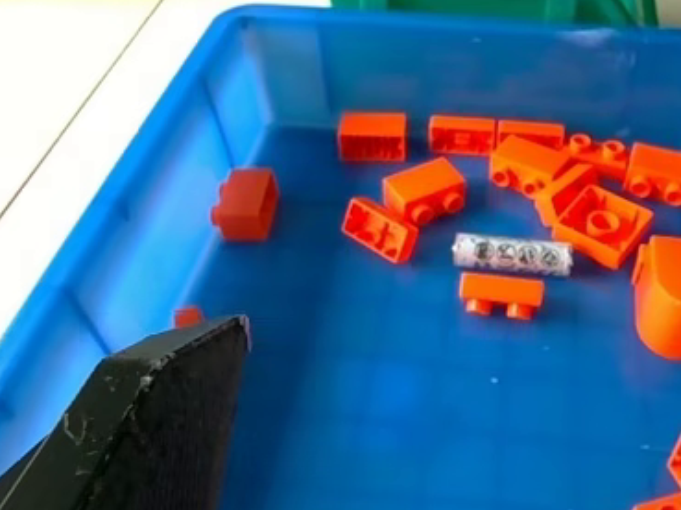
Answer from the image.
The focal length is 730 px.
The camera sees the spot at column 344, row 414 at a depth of 25 cm.
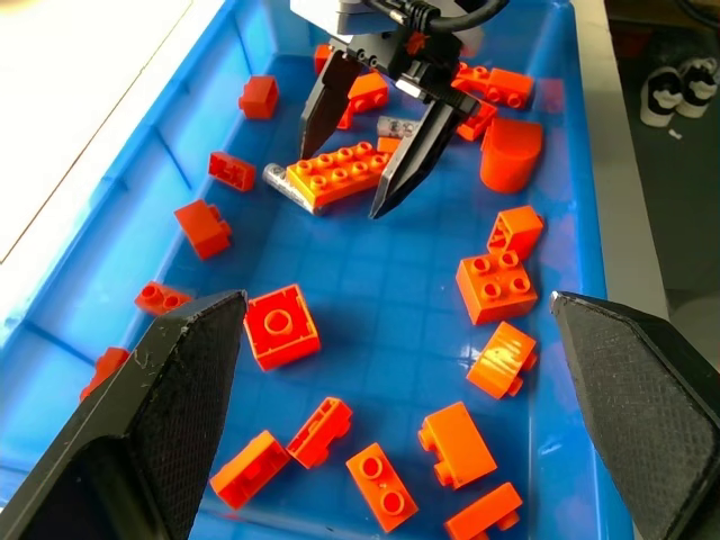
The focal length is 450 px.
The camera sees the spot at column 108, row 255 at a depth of 22 cm.
